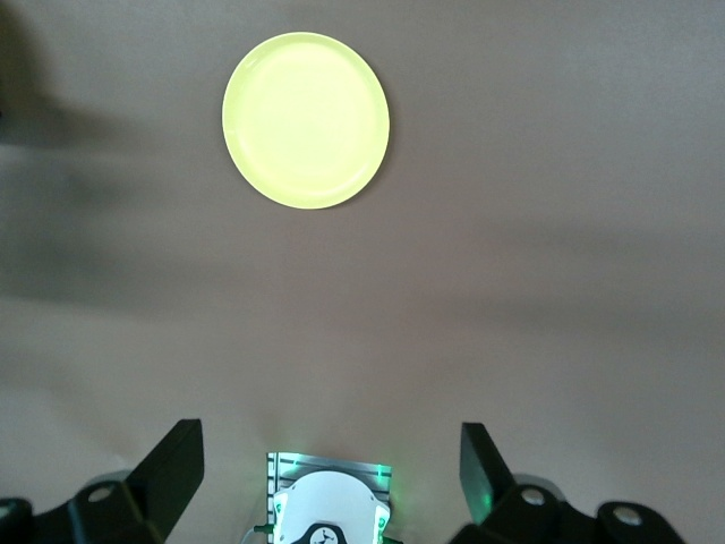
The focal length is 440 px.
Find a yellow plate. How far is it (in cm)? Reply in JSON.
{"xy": [306, 120], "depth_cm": 49.0}
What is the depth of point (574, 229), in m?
0.517
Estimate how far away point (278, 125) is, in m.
0.493
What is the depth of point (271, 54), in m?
0.463
